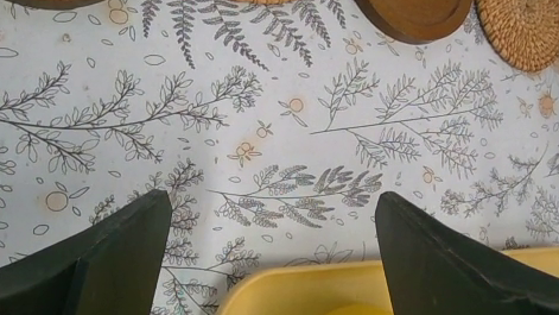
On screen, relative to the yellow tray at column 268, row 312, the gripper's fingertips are higher.
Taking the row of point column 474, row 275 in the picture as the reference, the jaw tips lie above it.
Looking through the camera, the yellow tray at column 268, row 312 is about 24 cm away.
